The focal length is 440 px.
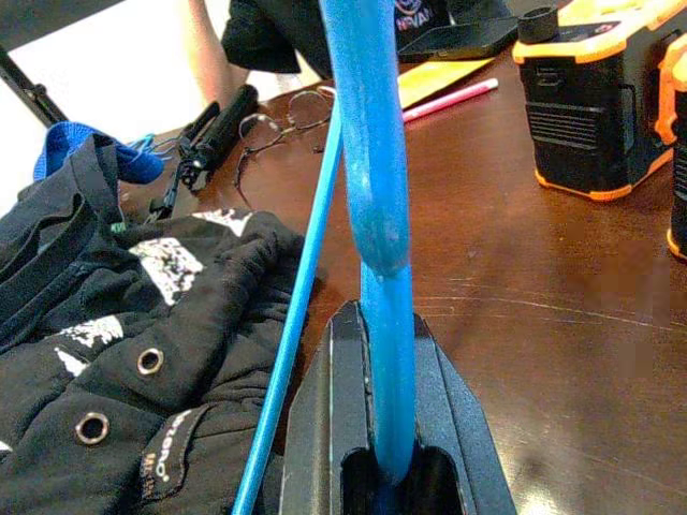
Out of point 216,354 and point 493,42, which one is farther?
point 493,42

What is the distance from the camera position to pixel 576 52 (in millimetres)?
188

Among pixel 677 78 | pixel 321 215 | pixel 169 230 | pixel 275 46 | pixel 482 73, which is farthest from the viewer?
pixel 275 46

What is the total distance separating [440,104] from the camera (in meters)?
0.389

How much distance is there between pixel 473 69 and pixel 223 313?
350 mm

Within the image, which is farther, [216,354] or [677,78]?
[216,354]

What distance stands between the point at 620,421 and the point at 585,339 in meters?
0.035

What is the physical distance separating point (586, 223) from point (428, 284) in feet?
0.277

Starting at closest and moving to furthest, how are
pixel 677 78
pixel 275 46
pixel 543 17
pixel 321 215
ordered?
pixel 321 215, pixel 677 78, pixel 543 17, pixel 275 46

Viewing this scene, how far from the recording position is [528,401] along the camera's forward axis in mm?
165

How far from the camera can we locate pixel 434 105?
39.1cm

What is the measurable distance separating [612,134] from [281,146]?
0.356m

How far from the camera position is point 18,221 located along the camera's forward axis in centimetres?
33.4

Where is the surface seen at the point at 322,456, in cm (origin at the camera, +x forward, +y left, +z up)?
(6.3, 0.3, -3.0)

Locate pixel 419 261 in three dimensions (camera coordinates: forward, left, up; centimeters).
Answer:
(24.7, -4.3, -0.5)

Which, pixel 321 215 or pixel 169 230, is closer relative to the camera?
pixel 321 215

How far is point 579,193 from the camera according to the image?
0.234 meters

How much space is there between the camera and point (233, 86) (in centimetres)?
68.2

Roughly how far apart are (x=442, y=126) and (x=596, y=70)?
0.181 metres

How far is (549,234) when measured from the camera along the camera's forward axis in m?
0.222

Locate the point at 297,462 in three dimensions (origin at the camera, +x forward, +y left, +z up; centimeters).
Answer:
(6.5, 0.7, -3.2)

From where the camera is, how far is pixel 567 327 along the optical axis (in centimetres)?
18.0

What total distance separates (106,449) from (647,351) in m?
0.217
